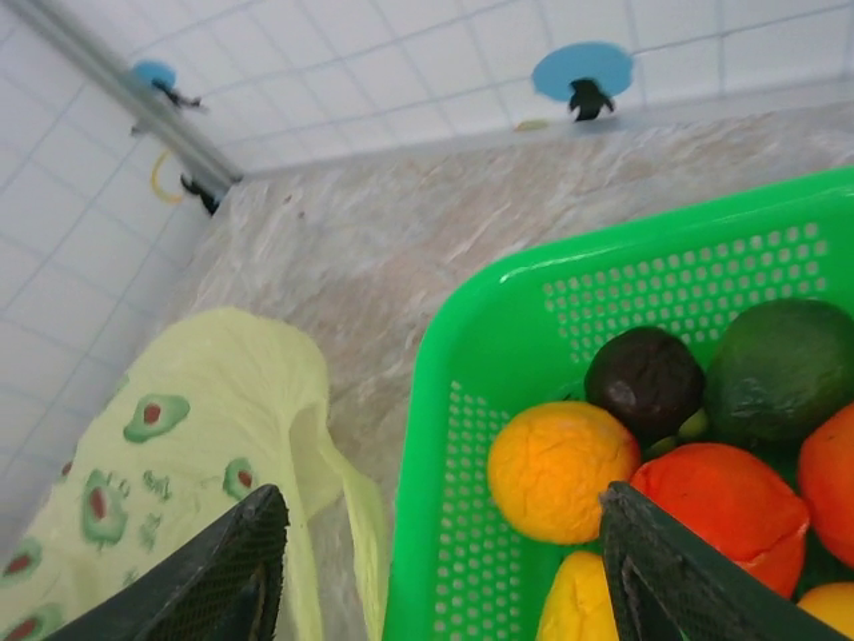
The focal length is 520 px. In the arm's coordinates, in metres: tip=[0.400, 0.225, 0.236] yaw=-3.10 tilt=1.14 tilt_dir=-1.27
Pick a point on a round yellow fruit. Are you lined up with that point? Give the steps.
Round yellow fruit: at (577, 613)
Going straight down, the gripper lands at: (665, 623)
Error right in the image ≈ -0.028 m
Error up in the image ≈ 0.000 m
Image right, in the arm's axes = (cos(yaw), sin(yaw)) = (cos(-3.10), sin(-3.10)) = (-0.999, -0.042)
Image up, in the arm's axes = (-sin(yaw), cos(yaw)) = (0.042, -0.999)
Move = error right * image right + error up * image up = -0.028 * (-0.999, -0.042) + 0.000 * (0.042, -0.999) = (0.028, 0.001) m
New position = tip + move = (0.400, 0.225) + (0.028, 0.001) = (0.428, 0.226) m
Distance to move = sqrt(0.028^2 + 0.001^2) = 0.028 m
Lined up (within 0.02 m)? 0.028 >= 0.02, so no
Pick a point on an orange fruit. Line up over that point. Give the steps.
Orange fruit: at (555, 457)
Going straight down, the gripper lands at: (665, 623)
Error right in the image ≈ -0.021 m
Error up in the image ≈ 0.064 m
Image right, in the arm's axes = (cos(yaw), sin(yaw)) = (cos(-3.10), sin(-3.10)) = (-0.999, -0.042)
Image up, in the arm's axes = (-sin(yaw), cos(yaw)) = (0.042, -0.999)
Move = error right * image right + error up * image up = -0.021 * (-0.999, -0.042) + 0.064 * (0.042, -0.999) = (0.024, -0.063) m
New position = tip + move = (0.400, 0.225) + (0.024, -0.063) = (0.424, 0.162) m
Distance to move = sqrt(0.024^2 + (-0.063)^2) = 0.067 m
Already lined up (within 0.02 m)? 0.067 >= 0.02, so no
